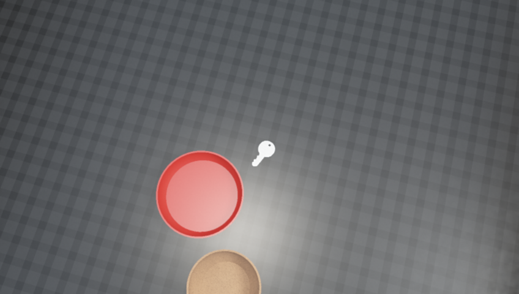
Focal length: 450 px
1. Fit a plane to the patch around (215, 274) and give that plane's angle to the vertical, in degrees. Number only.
90
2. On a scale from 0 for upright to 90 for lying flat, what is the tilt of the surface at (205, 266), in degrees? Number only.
34
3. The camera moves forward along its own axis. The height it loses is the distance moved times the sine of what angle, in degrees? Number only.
76
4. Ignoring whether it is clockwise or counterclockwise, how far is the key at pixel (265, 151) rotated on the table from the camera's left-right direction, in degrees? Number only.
60
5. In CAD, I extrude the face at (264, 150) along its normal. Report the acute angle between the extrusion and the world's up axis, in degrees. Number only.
0
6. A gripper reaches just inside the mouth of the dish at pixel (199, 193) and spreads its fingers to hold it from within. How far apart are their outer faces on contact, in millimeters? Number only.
113
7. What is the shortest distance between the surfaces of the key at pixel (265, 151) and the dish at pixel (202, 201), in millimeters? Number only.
26
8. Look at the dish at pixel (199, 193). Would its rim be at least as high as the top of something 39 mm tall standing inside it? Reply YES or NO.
NO
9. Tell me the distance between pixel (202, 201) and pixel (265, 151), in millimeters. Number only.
112
